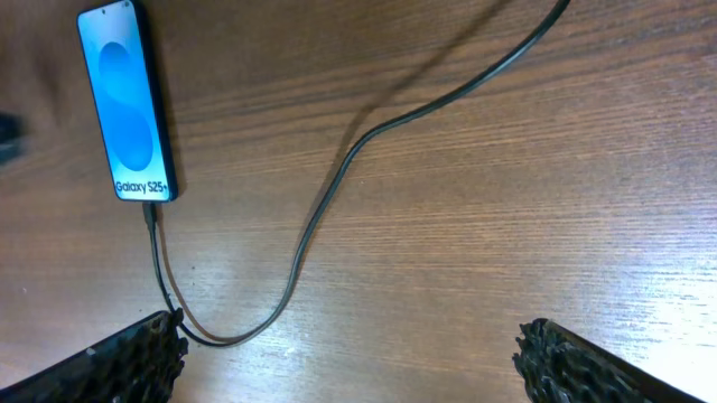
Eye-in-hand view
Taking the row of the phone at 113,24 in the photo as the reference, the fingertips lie below it.
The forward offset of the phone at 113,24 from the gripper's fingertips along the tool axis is 24.4 cm.
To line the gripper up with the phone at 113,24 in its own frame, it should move 19.3 cm left and 8.0 cm up.
